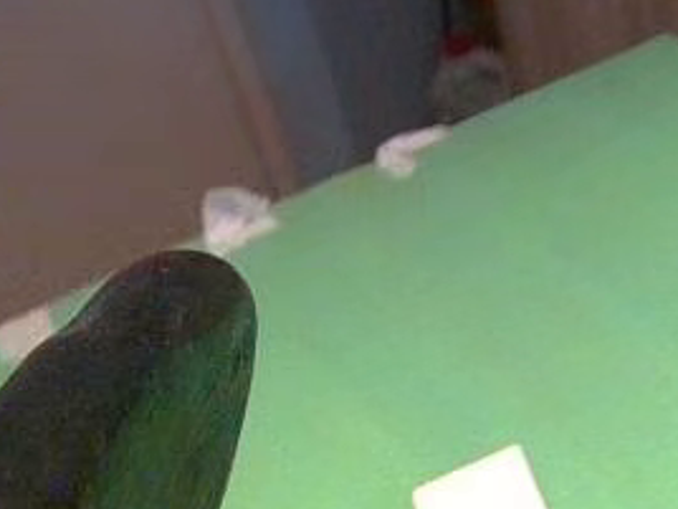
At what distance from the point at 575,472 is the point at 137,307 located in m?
0.367

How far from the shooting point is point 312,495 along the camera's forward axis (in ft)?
1.507

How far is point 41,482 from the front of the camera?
0.221ft

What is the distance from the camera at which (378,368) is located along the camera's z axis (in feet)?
1.685

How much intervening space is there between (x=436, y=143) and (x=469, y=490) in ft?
1.018

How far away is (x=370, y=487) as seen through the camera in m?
0.452

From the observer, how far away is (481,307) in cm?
52.8

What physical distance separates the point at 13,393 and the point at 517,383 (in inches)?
16.43

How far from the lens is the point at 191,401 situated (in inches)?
3.37

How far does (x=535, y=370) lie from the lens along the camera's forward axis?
479mm

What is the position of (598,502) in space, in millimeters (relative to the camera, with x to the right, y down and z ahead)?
(105, 102, 408)

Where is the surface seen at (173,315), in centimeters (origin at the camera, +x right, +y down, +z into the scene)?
(-1.3, 0.5, 8.8)

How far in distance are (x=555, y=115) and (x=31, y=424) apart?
64.1 cm

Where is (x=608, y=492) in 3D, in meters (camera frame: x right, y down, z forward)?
(0.110, 0.099, 0.411)

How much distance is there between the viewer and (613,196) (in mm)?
577

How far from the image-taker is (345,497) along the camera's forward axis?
45.2 cm
